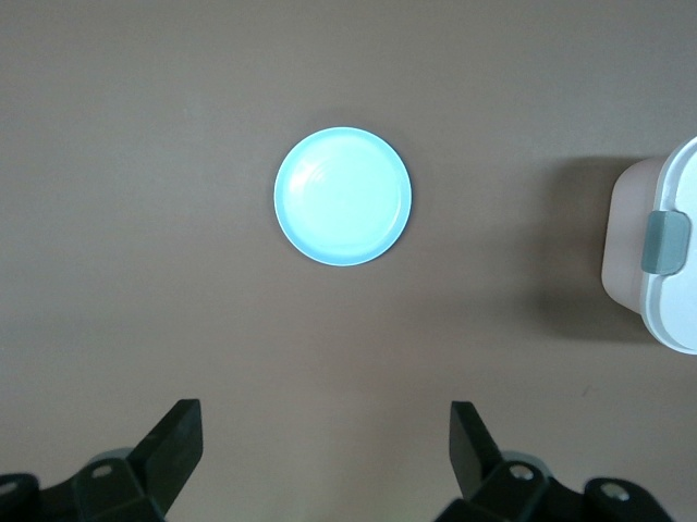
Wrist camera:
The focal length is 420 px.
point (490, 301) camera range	601 mm
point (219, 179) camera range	590 mm
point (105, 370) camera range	641 mm
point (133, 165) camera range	592 mm
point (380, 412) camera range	633 mm
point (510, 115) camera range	561 mm
